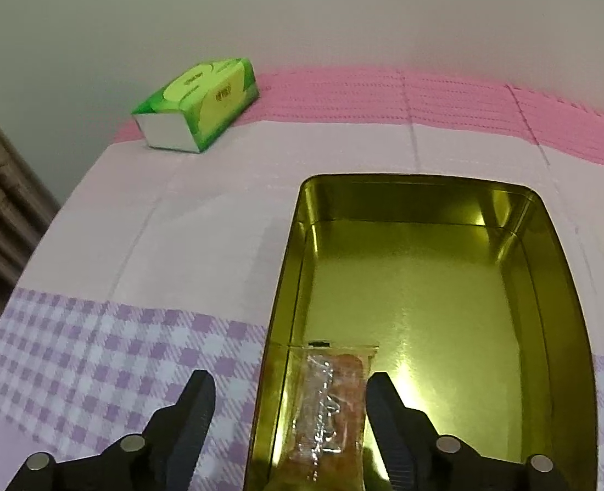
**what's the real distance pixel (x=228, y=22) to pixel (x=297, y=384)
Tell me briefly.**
Close to 0.495 m.

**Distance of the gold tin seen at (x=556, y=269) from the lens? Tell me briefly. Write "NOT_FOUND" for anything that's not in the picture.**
It's 0.174 m away.

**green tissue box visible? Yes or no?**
Yes

